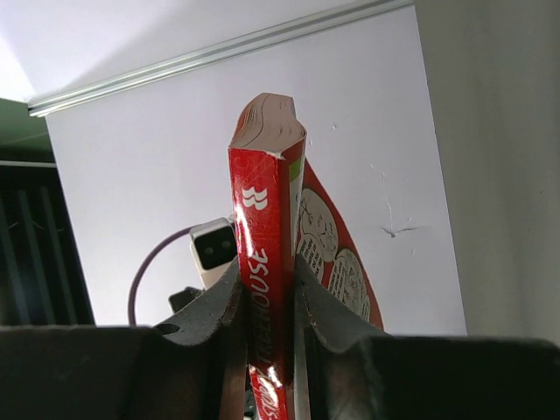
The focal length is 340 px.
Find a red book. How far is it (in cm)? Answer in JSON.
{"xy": [267, 148], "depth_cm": 9.6}
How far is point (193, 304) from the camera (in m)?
0.090
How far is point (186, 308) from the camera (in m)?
0.088
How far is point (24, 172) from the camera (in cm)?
192.1
